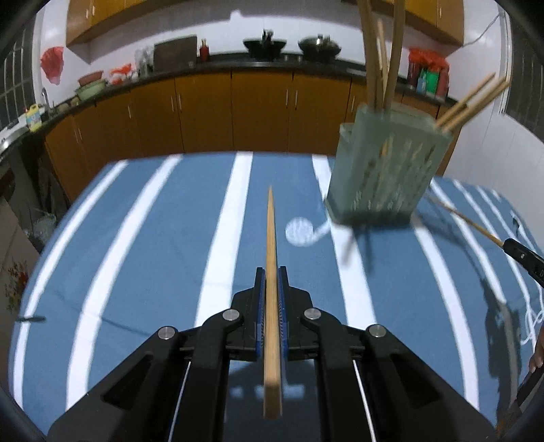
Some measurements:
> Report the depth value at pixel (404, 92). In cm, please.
approx. 103.0 cm
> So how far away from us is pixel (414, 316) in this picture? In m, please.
approx. 0.156 m
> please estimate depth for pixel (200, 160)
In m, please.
approx. 0.334 m
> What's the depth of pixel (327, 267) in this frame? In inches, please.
approx. 7.9 in
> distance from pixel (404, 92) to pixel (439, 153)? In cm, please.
approx. 138.3 cm
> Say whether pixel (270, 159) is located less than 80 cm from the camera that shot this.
yes
